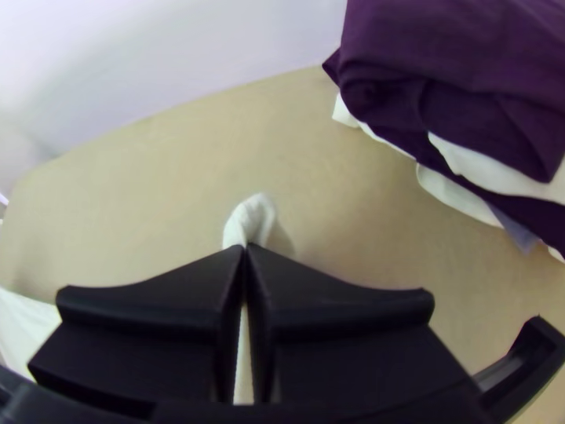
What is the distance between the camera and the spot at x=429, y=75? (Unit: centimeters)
12.6 centimeters.
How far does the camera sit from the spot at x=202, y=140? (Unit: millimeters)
333 millimeters.
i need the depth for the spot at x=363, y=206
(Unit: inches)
9.6 inches.
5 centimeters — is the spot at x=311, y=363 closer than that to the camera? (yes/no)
Yes.
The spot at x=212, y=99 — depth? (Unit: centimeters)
36.4 centimeters.
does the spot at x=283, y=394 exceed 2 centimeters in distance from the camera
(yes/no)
Yes.
